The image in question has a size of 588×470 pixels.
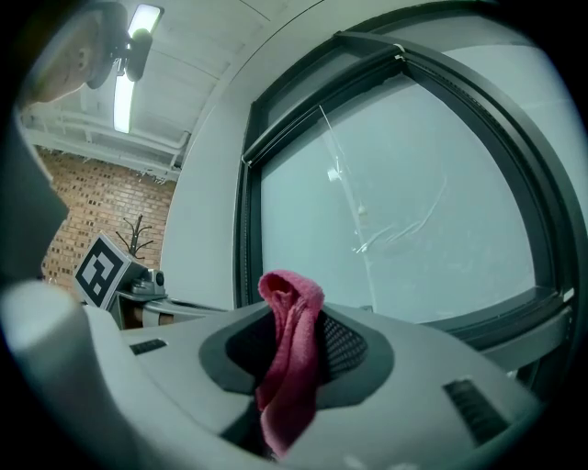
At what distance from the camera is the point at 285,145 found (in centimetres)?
57.8

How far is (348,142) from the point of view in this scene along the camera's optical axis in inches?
14.90

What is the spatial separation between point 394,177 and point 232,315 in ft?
1.289

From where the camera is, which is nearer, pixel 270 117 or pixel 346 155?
pixel 346 155

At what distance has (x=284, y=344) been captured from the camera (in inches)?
2.90

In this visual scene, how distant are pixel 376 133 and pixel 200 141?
2.564 feet

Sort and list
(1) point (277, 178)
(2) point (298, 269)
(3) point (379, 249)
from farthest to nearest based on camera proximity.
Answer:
(1) point (277, 178), (2) point (298, 269), (3) point (379, 249)

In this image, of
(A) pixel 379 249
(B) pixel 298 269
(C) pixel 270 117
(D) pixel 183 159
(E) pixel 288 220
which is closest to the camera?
(A) pixel 379 249

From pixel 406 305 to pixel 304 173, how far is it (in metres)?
0.497

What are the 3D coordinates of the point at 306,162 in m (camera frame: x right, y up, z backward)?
(0.041, 0.265, -0.488)

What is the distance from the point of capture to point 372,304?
0.272m

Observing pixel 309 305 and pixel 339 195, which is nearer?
pixel 309 305

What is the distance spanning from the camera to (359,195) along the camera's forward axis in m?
0.338

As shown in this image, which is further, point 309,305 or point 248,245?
point 248,245

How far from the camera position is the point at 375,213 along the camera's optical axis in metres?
0.305

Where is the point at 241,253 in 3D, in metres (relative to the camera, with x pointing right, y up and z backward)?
(-0.214, -0.082, -0.522)

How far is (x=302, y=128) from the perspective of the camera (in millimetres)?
499

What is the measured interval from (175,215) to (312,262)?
52.9 centimetres

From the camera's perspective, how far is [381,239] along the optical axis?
0.286 metres

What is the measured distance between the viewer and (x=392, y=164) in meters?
0.285

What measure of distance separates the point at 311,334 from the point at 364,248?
0.923 ft

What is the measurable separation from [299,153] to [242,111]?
2.715 feet

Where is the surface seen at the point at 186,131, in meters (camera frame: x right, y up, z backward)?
(-1.361, 1.264, -1.218)
